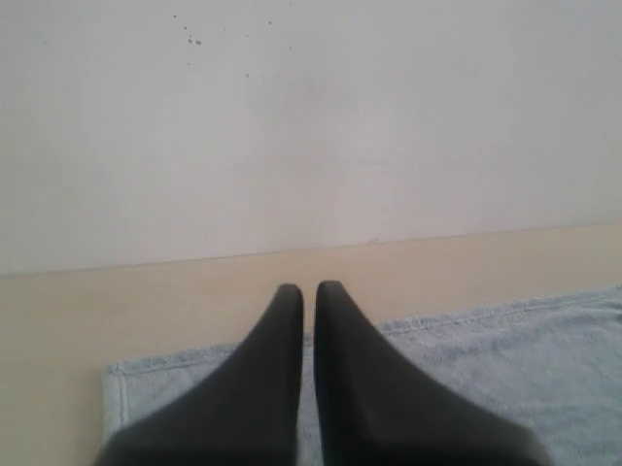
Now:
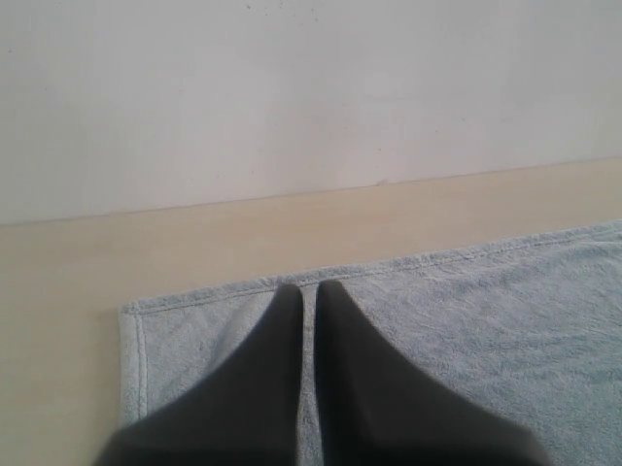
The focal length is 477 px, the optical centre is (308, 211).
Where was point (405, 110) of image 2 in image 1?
[396, 173]
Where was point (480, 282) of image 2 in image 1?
[470, 347]
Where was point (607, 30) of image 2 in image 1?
[587, 104]
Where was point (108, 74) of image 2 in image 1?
[109, 134]
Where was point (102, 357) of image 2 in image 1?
[82, 421]
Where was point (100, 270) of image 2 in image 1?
[86, 328]
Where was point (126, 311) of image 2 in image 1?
[110, 371]
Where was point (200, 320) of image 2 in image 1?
[186, 383]
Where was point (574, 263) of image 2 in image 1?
[564, 330]
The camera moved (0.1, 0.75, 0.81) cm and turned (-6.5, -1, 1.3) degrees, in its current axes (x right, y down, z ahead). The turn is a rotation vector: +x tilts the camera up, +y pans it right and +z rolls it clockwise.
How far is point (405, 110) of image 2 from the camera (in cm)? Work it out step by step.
Match in image 1: (396, 173)
Lens distortion: small
Without the rotation = (396, 173) rotated by (6.5, 1, -1.3) degrees = (405, 115)
Parallax in y = 115 - 110 = 5 px, too small to triangulate
Estimated depth ≈ 73.6 cm
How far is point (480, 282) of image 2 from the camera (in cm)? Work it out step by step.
Match in image 1: (470, 347)
Lens distortion: small
Without the rotation = (470, 347) rotated by (6.5, 1, -1.3) degrees = (478, 287)
Parallax in y = 287 - 282 = 5 px, too small to triangulate
Estimated depth ≈ 58.4 cm
